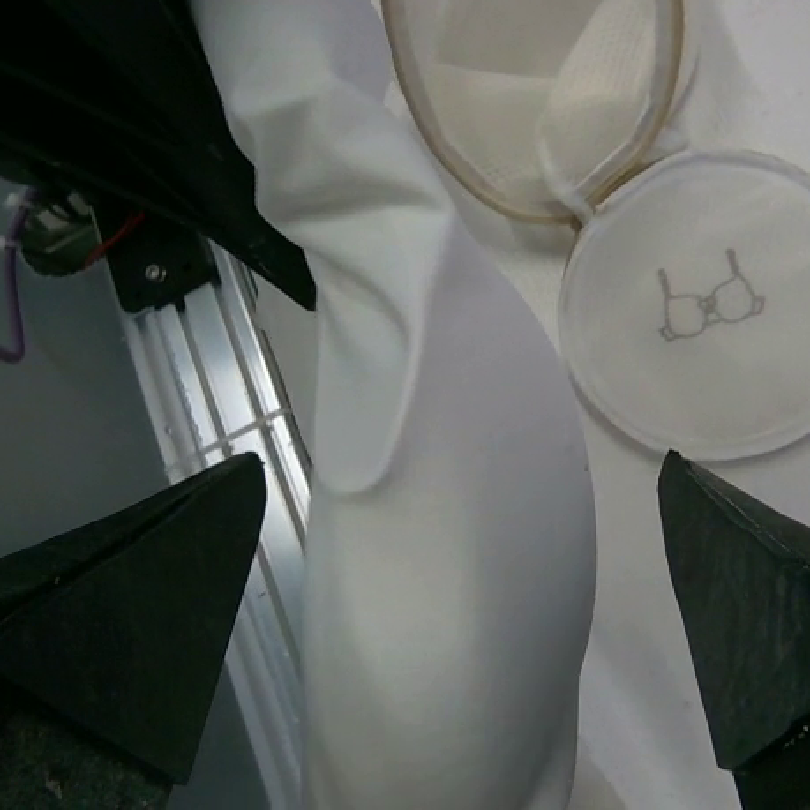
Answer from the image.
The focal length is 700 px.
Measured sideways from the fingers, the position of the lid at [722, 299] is 5 in to the right.
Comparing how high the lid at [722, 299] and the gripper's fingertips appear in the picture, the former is higher.
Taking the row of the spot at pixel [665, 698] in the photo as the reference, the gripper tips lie above it.
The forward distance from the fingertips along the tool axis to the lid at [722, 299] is 8 in.
